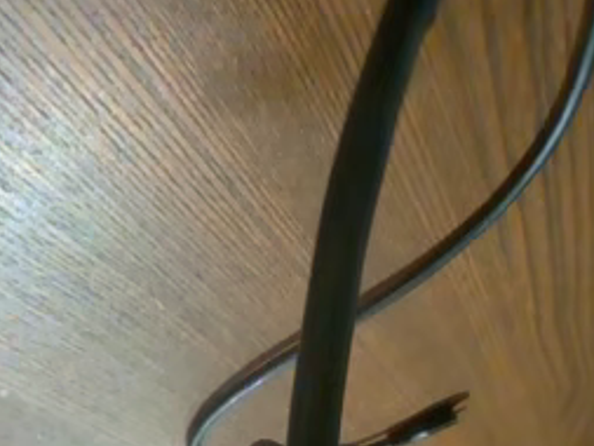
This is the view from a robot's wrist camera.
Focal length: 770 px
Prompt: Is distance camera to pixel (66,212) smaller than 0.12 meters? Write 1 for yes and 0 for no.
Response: 0

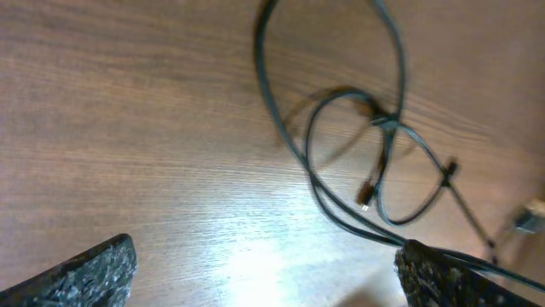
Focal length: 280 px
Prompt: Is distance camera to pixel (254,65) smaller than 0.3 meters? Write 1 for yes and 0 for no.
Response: 1

